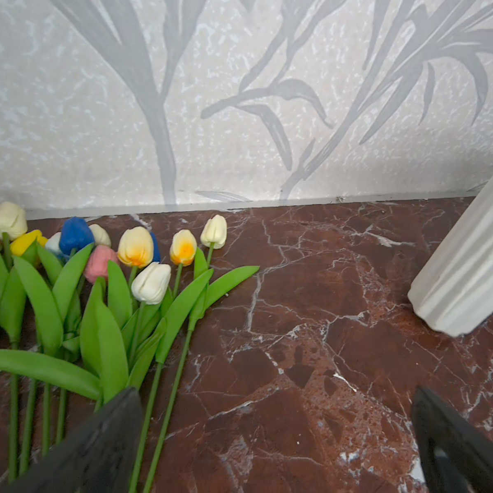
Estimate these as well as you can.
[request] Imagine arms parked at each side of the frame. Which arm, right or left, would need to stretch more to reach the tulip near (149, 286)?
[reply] right
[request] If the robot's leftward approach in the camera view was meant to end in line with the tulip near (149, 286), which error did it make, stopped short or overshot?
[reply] stopped short
